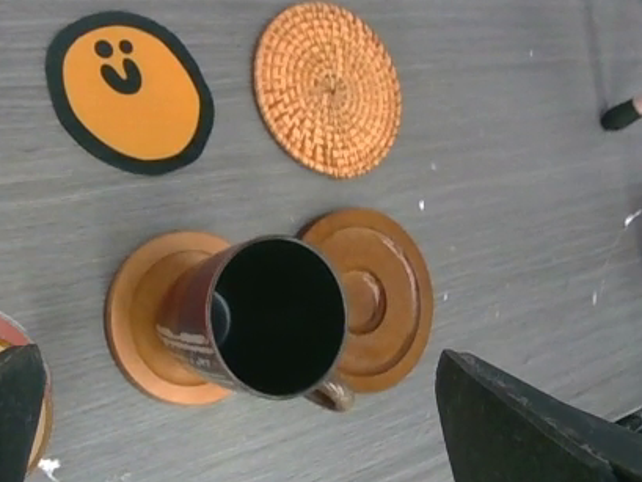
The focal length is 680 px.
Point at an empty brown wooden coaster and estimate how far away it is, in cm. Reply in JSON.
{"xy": [385, 288], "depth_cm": 41.0}
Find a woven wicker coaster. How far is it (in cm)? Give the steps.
Position in the image: (327, 90)
Edges: (299, 4), (356, 177)
Apparent span = sqrt((356 - 299)**2 + (177 - 4)**2) = 182 px
Actual span ~ 10.8 cm
Depth = focal length * actual span / apparent span = 680 * 10.8 / 182 = 40.4 cm
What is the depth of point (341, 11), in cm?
41.6
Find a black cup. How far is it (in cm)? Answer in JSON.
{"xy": [266, 319], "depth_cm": 32.7}
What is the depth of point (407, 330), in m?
0.415
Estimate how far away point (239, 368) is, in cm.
31.9
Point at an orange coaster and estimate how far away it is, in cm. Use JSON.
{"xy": [138, 322], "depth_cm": 33.4}
